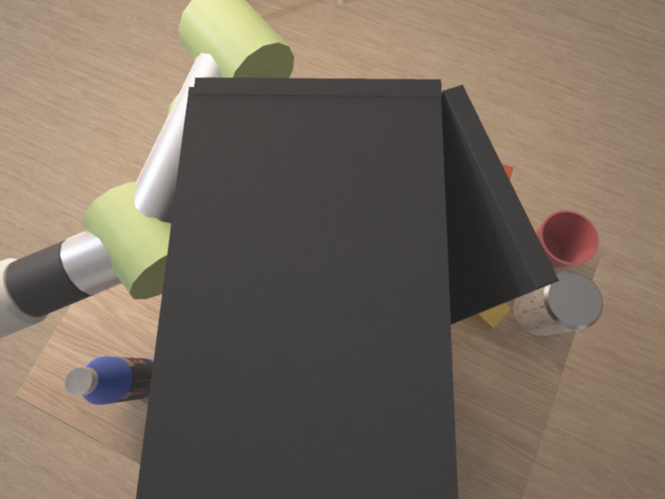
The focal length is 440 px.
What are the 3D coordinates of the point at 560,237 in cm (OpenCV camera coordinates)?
(34.4, -1.9, 66.1)

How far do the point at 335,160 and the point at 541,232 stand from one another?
436mm

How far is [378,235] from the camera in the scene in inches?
10.09

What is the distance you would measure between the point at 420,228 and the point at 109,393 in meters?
0.445

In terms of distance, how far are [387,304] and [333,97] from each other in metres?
0.137

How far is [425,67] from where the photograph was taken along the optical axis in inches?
63.43

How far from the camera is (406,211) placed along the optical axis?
0.852 feet

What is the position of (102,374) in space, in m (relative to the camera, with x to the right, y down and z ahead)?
(-0.266, 0.145, 0.506)

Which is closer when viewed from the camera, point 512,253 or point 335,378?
point 335,378

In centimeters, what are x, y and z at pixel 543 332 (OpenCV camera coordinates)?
(29.4, 11.6, 61.0)

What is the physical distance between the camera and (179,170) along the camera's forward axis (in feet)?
0.887

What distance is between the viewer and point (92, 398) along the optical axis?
0.508 metres

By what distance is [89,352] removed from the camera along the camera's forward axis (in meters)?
0.654

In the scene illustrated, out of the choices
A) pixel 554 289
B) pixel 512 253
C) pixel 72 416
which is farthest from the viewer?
pixel 72 416

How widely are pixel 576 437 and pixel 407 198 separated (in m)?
1.339

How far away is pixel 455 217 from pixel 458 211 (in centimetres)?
1.0

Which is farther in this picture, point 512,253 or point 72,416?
point 72,416

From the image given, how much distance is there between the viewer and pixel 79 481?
1.271 m

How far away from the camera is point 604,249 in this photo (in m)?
1.416

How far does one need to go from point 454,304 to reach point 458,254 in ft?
0.238

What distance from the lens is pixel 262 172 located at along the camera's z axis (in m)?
0.269

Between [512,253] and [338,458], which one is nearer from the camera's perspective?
[338,458]

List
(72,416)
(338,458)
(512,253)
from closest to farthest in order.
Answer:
(338,458)
(512,253)
(72,416)
